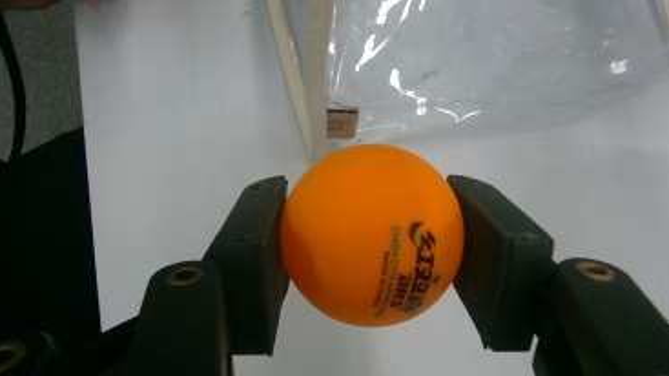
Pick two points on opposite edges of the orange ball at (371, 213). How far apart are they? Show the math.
Physical size ≈ 4.3 cm
Edges: (371, 145), (371, 325)
Size in pixels = 325 - 145 = 180 px
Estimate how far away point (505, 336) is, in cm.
8.3
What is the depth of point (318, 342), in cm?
25.1
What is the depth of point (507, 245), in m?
0.076
